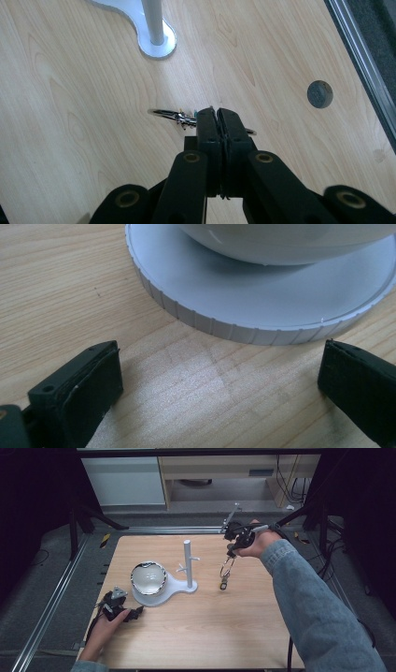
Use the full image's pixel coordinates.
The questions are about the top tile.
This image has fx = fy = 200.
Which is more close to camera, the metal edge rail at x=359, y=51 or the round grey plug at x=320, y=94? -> The round grey plug
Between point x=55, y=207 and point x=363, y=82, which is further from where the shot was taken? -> Point x=363, y=82
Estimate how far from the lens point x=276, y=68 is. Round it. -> Approximately 34 centimeters
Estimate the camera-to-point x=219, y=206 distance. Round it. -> Approximately 32 centimeters
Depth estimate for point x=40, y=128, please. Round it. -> Approximately 29 centimeters
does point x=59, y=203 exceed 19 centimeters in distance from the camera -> Yes
